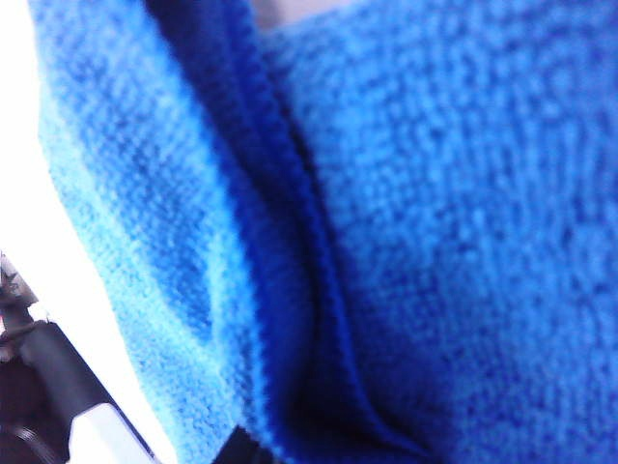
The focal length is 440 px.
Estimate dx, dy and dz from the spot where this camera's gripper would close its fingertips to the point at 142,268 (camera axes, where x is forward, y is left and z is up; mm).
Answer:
(2, 29, 29)

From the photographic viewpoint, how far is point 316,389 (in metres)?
0.088

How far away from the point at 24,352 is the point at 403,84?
1.895 meters

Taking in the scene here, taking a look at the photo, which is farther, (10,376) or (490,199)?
(10,376)

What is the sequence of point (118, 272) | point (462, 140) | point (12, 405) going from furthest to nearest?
1. point (12, 405)
2. point (118, 272)
3. point (462, 140)

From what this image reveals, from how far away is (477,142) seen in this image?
0.062 m

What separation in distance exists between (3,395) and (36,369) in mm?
124

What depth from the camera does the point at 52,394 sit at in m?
1.522

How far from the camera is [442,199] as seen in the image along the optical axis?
6.6 cm

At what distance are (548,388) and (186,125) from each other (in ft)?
0.242

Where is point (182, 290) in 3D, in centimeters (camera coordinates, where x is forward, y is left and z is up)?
(9.2, 2.8, -1.3)

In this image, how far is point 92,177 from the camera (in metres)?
0.090

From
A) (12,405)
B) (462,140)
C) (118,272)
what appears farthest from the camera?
(12,405)

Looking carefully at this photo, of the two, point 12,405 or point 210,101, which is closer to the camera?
point 210,101

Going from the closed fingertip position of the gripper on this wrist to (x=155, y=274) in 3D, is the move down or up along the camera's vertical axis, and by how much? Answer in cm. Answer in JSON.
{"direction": "up", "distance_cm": 2.8}

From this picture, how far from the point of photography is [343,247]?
0.076 metres

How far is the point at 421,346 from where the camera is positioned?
0.079 meters

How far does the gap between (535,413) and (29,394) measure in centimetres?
187.7

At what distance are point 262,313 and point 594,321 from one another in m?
0.052

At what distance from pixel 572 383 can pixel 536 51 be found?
51 millimetres

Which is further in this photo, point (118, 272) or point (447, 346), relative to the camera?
point (118, 272)

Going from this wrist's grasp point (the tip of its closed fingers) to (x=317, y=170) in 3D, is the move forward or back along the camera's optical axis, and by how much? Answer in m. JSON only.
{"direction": "back", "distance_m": 0.024}

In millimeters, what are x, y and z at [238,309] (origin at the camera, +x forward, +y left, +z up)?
(78, 14, -14)

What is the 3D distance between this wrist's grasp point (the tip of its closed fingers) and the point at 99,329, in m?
0.136

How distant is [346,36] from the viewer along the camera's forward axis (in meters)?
0.063

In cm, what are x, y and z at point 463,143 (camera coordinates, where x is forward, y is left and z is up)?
(6.2, -2.1, 1.2)

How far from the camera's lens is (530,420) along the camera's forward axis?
76 millimetres
